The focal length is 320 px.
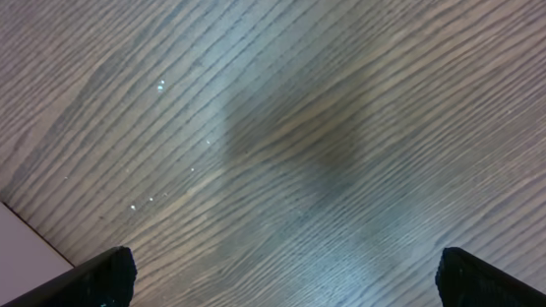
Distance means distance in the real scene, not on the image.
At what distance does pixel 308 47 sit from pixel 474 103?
0.465ft

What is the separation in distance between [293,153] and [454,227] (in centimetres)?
15.6

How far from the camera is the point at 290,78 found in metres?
0.249

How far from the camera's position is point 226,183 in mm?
269

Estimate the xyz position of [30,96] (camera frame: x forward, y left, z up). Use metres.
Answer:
(0.256, 0.193, 0.045)

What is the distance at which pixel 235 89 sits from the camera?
9.91 inches

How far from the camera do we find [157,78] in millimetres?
251

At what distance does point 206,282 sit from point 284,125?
15.9cm

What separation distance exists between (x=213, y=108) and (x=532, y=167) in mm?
271

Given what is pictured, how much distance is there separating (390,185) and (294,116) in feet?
0.327

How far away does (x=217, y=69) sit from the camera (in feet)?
0.815

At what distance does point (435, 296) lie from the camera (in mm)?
288

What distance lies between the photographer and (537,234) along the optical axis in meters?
0.274

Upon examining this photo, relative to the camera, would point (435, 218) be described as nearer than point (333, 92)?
No

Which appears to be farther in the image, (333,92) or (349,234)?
(349,234)

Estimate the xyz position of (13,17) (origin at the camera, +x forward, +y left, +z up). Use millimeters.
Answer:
(243, 196, 103)

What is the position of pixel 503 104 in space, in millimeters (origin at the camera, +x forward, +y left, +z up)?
(250, -186, 39)

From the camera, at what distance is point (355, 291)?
289mm

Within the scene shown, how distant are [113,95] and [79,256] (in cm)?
14.8

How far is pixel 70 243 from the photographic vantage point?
28.4 centimetres

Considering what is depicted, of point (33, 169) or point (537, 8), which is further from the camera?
point (33, 169)
